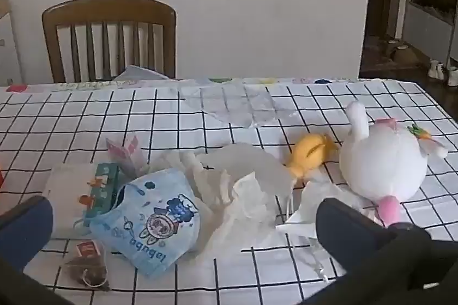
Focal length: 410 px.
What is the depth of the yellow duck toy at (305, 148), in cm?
52.2
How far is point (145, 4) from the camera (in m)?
1.197
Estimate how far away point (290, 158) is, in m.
0.496
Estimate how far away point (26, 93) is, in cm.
70.9
